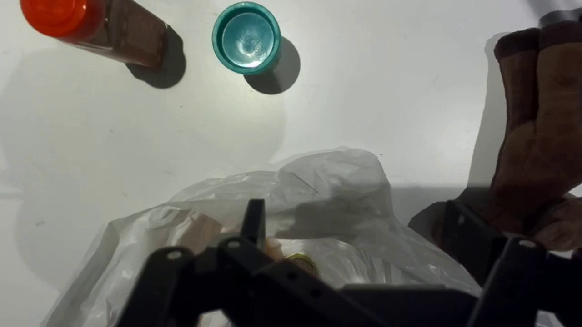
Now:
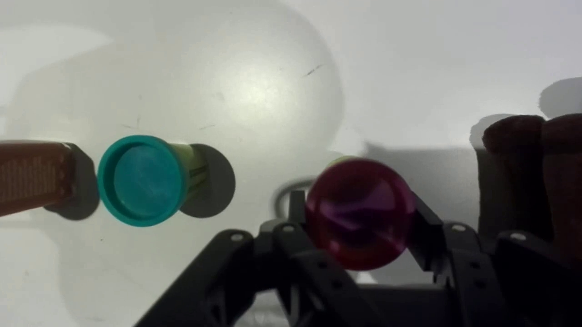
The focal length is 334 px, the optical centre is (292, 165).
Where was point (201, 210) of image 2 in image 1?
[268, 89]
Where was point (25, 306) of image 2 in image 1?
[105, 159]
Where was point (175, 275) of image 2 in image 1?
[240, 140]
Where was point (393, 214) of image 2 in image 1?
moved
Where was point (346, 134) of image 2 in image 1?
[393, 37]
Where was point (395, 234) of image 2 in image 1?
moved
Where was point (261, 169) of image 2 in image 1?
[322, 58]
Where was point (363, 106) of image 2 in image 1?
[409, 16]
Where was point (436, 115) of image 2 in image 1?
[462, 28]
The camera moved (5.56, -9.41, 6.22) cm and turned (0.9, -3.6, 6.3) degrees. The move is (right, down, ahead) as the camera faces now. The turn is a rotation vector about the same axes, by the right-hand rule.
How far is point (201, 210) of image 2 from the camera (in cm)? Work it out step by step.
In image 1: (268, 89)
Lens distortion: small
Without the rotation = (268, 89) rotated by (-0.9, 3.6, -6.3) degrees = (281, 97)
Shift in y = 97 - 210 = -113 px
Pixels from centre = 97 - 165 = -68 px
Depth = (focal length * move down - pixels from centre * move ahead) / shift = (334 * (-9.41) - (-68) * 6.22) / (-113) = (-3142.94 - (-422.96)) / (-113) = -2719.98 / (-113) = 24.1 cm
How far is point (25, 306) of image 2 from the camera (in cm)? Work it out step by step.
In image 1: (105, 159)
Lens distortion: small
Without the rotation = (105, 159) rotated by (-0.9, 3.6, -6.3) degrees = (132, 183)
Shift in y = 183 - 306 = -123 px
Pixels from centre = 183 - 165 = 18 px
Depth = (focal length * move down - pixels from centre * move ahead) / shift = (334 * (-9.41) - 18 * 6.22) / (-123) = (-3142.94 - 111.96) / (-123) = -3254.9 / (-123) = 26.5 cm
